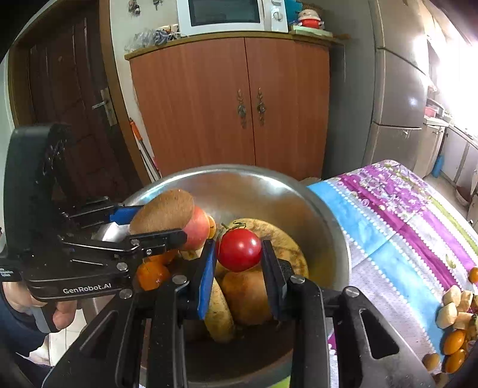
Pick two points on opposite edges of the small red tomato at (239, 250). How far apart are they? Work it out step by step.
Physical size ≈ 2.8 cm
Edge pixels: (237, 272), (242, 228)
Apparent size = sqrt((242 - 237)^2 + (272 - 228)^2) = 44 px
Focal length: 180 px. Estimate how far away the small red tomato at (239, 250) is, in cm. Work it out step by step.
Depth = focal length * physical size / apparent size = 180 * 2.8 / 44 = 11.5 cm
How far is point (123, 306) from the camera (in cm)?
5.5
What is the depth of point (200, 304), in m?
0.07
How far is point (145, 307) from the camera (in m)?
0.06
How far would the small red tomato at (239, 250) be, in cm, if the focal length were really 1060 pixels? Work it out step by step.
Depth = focal length * physical size / apparent size = 1060 * 2.8 / 44 = 67.5 cm
